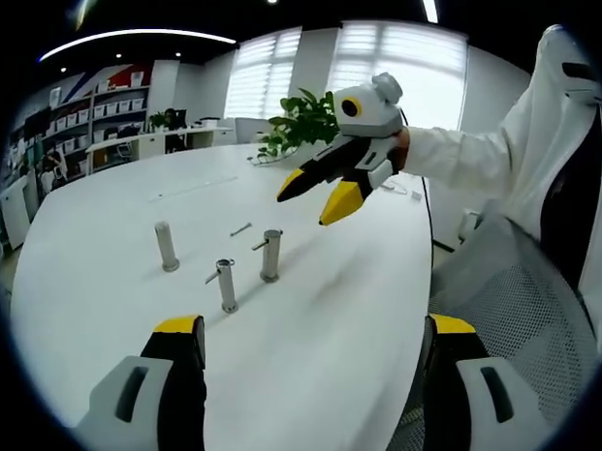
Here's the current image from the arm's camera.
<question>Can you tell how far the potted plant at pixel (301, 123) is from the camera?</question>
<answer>31.9 inches.</answer>
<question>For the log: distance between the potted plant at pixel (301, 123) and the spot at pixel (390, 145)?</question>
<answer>27.8 inches.</answer>
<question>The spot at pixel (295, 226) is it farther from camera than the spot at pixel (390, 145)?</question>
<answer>Yes.</answer>
